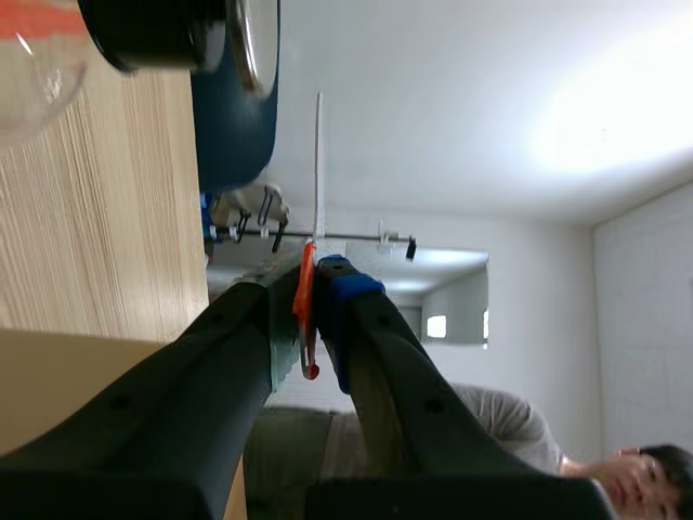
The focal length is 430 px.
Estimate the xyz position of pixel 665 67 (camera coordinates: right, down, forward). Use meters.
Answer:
(0.856, -0.519, 1.143)

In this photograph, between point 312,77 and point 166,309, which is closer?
point 166,309

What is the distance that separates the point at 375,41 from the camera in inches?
45.20

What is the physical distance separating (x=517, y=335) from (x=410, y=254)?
90.3 cm

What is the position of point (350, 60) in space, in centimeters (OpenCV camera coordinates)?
(-0.6, -57.3, 122.5)

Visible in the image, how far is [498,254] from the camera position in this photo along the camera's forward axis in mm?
2336

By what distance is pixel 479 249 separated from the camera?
234.4 cm

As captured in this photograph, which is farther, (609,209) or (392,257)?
(392,257)

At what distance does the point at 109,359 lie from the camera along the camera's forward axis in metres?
0.178

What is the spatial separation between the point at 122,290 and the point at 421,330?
87.11 inches

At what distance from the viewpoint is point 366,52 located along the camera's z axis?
1186 mm

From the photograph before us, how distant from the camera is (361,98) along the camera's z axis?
1.392 metres

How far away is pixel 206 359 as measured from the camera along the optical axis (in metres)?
0.075

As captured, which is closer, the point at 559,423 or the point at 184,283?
the point at 184,283

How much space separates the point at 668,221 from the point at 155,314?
6.967ft

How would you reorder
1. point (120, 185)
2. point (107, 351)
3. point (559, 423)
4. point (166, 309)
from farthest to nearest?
point (559, 423)
point (166, 309)
point (120, 185)
point (107, 351)

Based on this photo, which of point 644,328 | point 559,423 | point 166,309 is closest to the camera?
point 166,309

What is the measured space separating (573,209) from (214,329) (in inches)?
93.09

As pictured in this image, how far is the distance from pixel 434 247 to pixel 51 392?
2272mm

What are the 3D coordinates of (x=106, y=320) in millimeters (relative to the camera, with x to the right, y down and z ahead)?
(-187, 48, 320)

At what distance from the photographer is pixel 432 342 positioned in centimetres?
234.6

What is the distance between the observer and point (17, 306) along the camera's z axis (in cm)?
23.4

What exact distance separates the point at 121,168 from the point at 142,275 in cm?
9.5
